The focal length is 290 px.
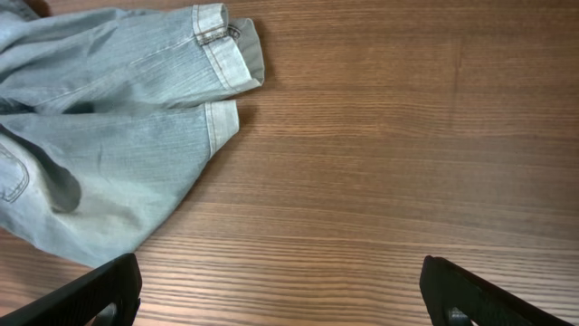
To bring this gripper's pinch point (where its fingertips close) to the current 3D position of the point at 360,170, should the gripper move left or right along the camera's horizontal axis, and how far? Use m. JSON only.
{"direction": "right", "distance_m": 0.083}

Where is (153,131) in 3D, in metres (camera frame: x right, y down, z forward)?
(-0.154, -0.035, 0.339)

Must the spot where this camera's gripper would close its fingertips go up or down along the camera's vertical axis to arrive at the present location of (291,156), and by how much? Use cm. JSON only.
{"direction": "up", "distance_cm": 4.2}

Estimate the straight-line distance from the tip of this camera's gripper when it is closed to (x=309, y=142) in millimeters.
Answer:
249

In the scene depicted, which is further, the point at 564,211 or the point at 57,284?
the point at 57,284

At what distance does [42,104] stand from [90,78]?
80mm

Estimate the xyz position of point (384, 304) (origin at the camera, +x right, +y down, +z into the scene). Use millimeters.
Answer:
(114, 165, 338)

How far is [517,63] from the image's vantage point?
0.30 meters

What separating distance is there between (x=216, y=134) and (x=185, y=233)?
134mm

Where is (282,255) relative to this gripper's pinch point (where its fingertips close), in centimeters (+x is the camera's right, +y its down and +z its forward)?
(-0.4, 7.7, 25.7)

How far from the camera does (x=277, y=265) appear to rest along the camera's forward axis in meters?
0.35

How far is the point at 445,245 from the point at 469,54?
206 millimetres

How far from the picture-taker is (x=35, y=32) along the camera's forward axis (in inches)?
14.32

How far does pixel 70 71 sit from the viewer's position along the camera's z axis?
357mm

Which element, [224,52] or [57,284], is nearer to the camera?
[224,52]

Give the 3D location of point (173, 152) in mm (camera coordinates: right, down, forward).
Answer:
(-132, -11, 341)

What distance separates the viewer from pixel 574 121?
29.3cm

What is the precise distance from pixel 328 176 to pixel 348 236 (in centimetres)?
7.4

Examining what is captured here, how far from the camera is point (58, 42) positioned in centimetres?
35.7

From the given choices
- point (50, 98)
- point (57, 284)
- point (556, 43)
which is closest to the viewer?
point (556, 43)

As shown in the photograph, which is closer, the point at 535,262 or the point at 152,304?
the point at 535,262

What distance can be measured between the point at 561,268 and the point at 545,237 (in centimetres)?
3.6

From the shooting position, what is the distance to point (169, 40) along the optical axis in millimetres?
325

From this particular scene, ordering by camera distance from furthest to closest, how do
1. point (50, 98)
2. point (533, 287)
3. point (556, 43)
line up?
point (50, 98) > point (533, 287) > point (556, 43)

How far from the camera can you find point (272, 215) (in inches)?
13.76

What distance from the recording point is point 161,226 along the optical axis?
1.226 feet

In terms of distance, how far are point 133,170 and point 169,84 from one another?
0.11 meters
